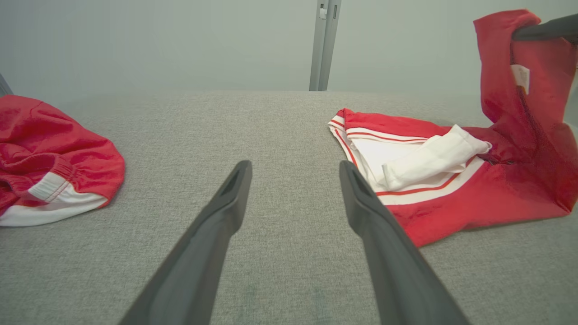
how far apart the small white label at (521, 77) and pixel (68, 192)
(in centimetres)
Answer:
Approx. 44.3 centimeters
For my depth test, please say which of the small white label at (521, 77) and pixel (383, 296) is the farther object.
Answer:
The small white label at (521, 77)
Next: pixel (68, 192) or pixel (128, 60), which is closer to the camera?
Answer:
Pixel (68, 192)
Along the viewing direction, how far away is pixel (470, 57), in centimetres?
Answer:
Approx. 74.6 centimeters
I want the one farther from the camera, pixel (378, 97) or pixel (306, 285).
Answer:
Pixel (378, 97)
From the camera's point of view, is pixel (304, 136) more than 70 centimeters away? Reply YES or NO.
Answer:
NO
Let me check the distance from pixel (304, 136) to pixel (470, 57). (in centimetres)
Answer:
Approx. 82.8 centimeters
